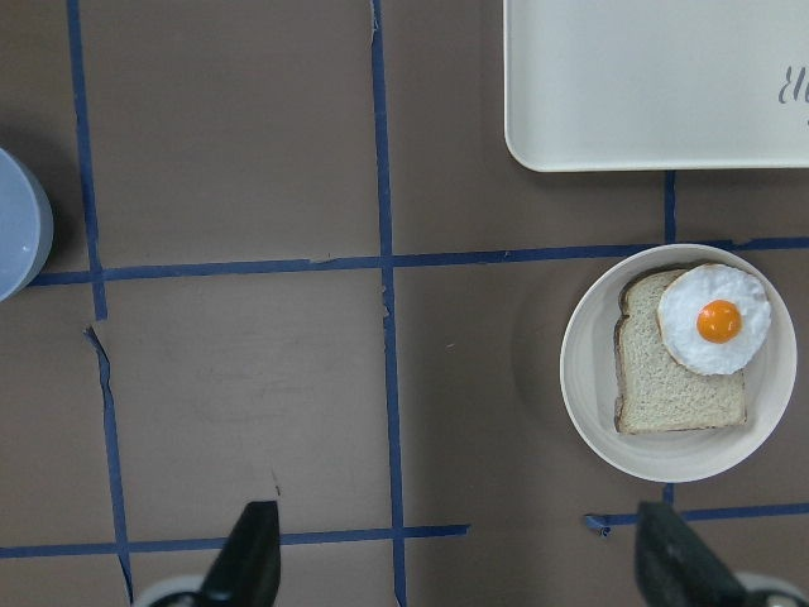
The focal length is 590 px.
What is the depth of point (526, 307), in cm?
50.0
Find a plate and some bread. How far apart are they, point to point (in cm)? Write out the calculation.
Plate: pixel (692, 454), depth ~ 50.3 cm
Bread: pixel (664, 397), depth ~ 49.0 cm
Difference in the image plane ~ 5.9 cm
Depth difference = 50.3 - 49.0 = 1.3 cm
Straight-line distance = sqrt(difference in the image plane**2 + depth difference**2) = sqrt(5.9**2 + 1.3**2) = 6.0 cm
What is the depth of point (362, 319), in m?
0.497
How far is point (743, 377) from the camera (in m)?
0.507
